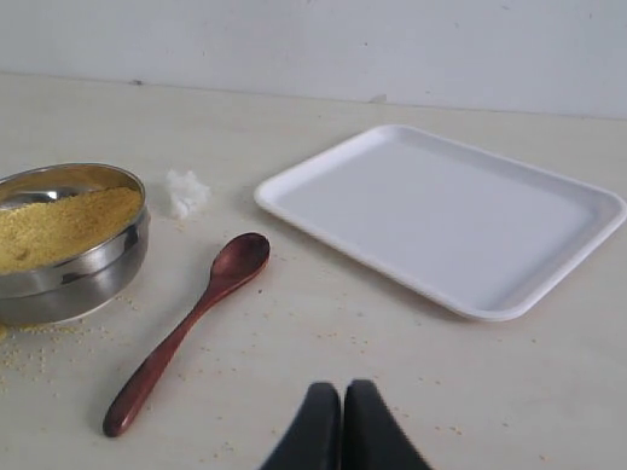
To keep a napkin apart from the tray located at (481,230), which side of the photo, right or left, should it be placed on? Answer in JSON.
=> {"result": "left"}
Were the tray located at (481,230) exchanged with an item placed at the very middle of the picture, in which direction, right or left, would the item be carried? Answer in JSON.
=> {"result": "right"}
